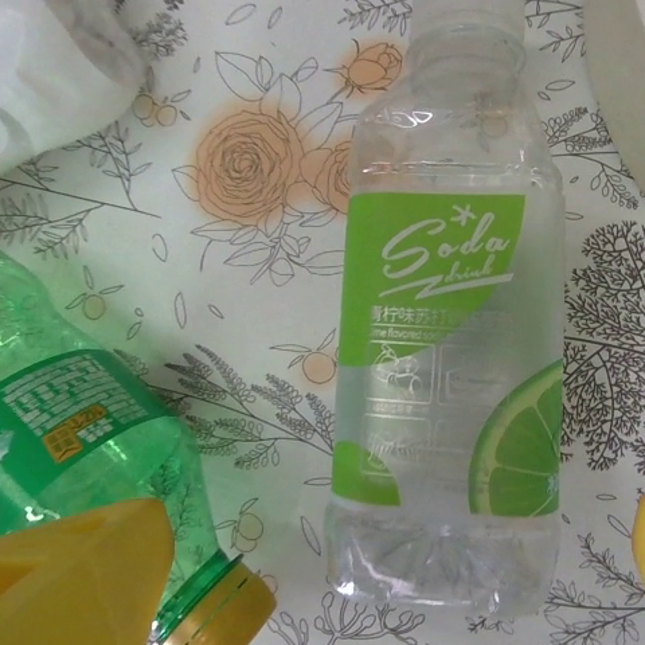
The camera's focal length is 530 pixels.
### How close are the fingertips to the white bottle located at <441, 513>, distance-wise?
0.025 metres

